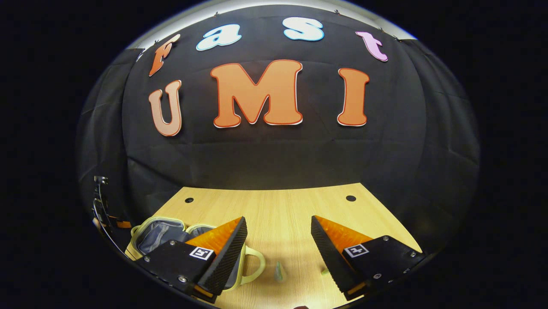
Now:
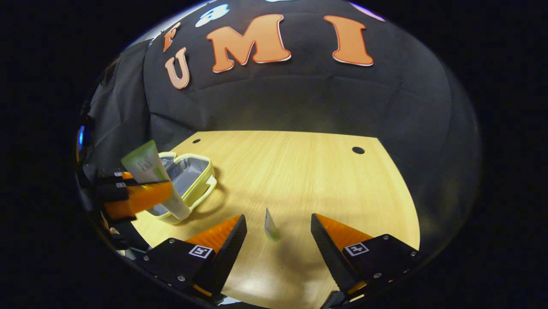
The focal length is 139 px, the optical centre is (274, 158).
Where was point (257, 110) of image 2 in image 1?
[258, 172]
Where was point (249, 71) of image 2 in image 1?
[257, 132]
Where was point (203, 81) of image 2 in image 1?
[198, 134]
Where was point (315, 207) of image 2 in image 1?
hidden
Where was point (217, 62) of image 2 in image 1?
[220, 114]
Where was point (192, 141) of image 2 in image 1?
[185, 200]
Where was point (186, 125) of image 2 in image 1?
[171, 179]
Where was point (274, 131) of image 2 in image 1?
[274, 191]
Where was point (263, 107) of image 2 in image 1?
[266, 170]
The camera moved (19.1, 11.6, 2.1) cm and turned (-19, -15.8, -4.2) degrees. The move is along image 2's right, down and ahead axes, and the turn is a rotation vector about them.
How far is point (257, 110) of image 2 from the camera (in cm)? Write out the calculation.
Same point in image 1: (258, 172)
Lens distortion: too large to triangulate
Depth: about 62.6 cm
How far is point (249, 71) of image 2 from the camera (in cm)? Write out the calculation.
Same point in image 1: (257, 132)
Lens distortion: too large to triangulate
Depth: about 46.8 cm
